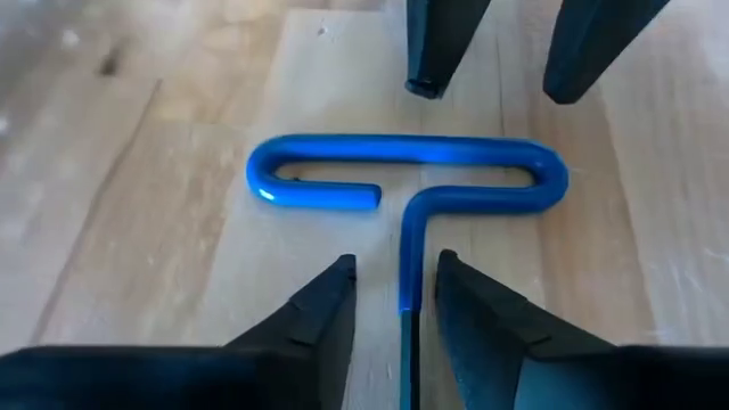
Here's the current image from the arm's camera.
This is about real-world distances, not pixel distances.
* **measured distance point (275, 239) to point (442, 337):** 6 centimetres
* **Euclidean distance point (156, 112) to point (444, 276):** 13 centimetres
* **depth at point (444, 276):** 9 centimetres
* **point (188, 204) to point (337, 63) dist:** 8 centimetres
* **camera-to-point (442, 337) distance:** 10 centimetres
